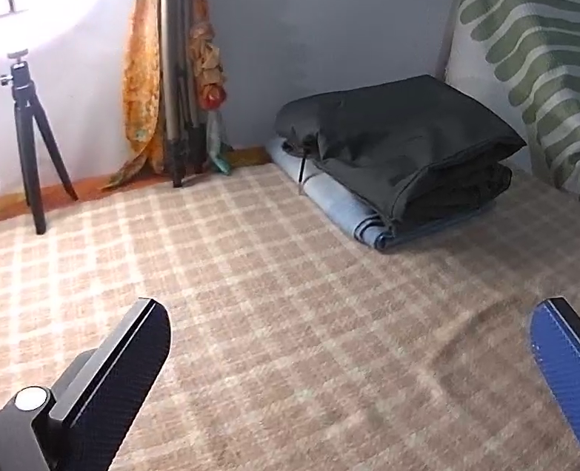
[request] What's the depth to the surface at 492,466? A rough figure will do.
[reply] 28 cm
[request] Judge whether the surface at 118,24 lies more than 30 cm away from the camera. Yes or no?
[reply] yes
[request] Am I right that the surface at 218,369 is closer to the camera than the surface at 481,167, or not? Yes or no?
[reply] yes
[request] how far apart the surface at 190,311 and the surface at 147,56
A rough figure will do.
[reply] 32 cm
